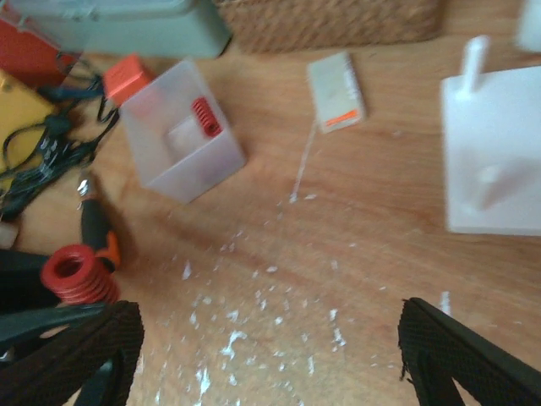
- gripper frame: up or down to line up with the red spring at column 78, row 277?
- down
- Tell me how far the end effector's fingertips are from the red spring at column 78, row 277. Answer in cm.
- approximately 15.2 cm
